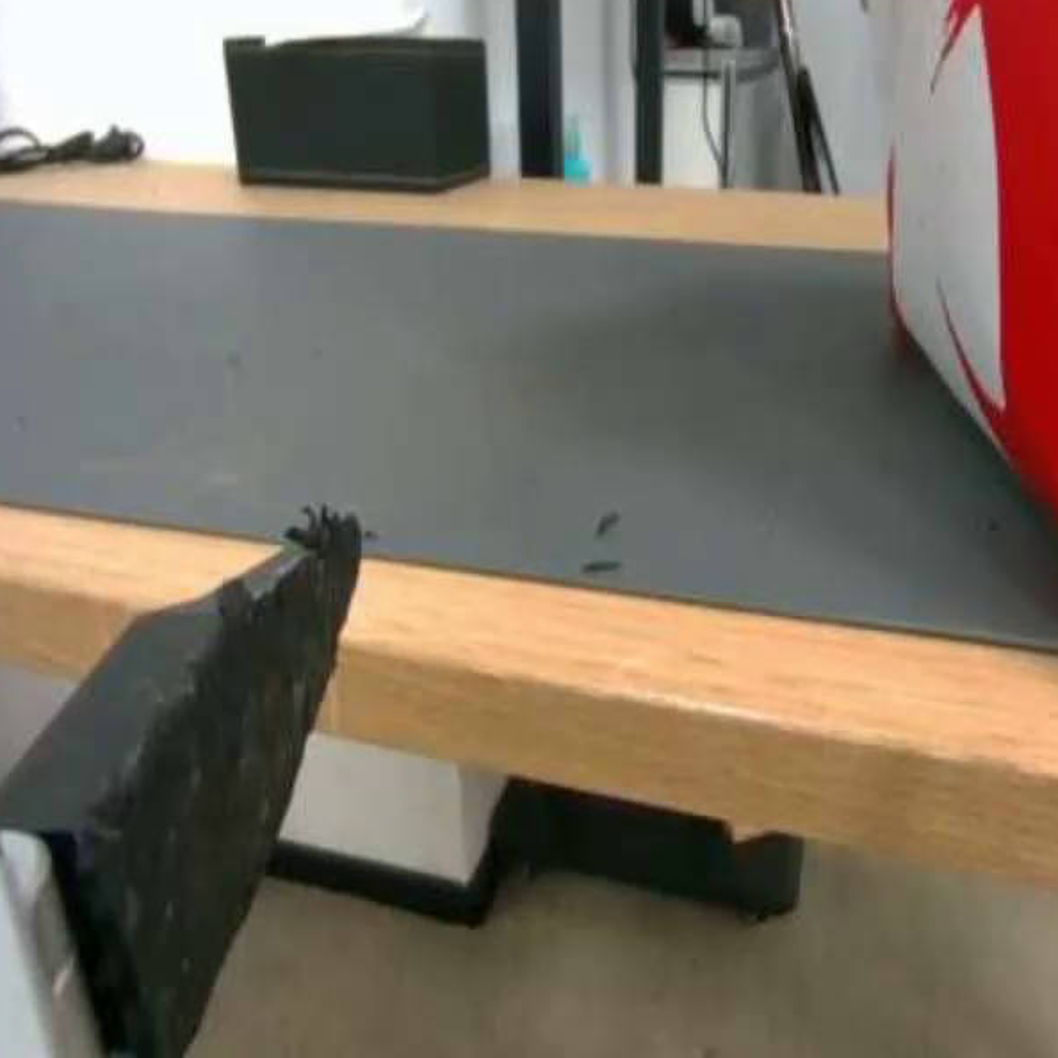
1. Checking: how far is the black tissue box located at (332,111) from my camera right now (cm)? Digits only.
75.5
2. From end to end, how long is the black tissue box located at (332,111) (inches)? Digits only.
8.9
